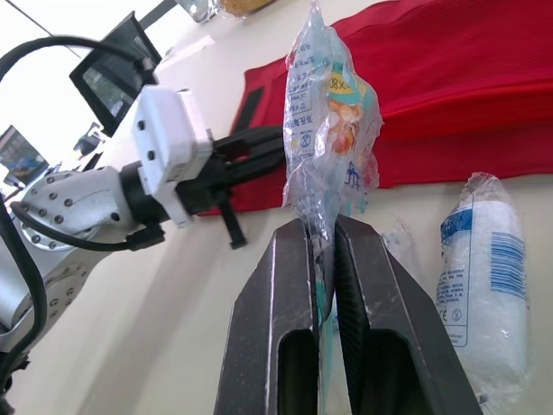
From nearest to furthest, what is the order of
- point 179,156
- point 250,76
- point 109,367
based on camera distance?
point 179,156, point 109,367, point 250,76

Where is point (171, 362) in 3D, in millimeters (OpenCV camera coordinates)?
(-78, 114, 260)

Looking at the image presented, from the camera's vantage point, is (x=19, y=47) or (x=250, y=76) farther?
(x=250, y=76)

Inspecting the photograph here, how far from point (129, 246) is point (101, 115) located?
1050 millimetres

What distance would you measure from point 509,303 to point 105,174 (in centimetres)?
23.6

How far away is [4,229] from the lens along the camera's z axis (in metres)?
0.187

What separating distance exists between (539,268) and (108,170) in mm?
251

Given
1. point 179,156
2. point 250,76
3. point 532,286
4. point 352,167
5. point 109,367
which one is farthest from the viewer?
point 250,76

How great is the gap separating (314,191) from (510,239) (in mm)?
95

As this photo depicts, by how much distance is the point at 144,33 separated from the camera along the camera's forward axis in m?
0.850

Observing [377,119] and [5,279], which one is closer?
[377,119]

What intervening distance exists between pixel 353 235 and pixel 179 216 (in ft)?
0.599

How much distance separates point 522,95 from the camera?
172 millimetres

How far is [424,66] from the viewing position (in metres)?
0.230

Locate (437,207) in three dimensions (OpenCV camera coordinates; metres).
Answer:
(0.086, 0.000, 0.187)

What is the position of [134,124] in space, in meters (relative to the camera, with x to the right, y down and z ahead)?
(-0.084, -0.049, 0.209)

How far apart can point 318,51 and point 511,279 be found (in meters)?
0.108

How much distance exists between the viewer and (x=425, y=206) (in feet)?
0.629

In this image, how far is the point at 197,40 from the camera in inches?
25.31

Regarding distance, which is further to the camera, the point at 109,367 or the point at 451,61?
the point at 109,367

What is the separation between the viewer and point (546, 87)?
0.167 meters

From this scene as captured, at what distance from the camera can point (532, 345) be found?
0.135 meters

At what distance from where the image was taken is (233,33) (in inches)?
20.91
